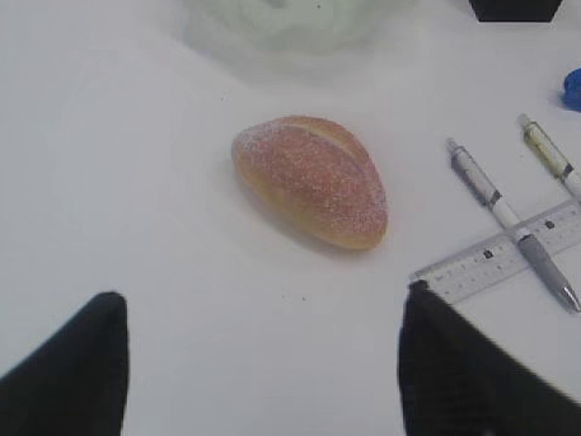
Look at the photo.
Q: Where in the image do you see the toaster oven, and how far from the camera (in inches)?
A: not in frame
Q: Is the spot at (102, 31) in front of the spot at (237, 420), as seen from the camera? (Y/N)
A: N
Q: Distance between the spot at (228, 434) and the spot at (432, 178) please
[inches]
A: 9.0 inches
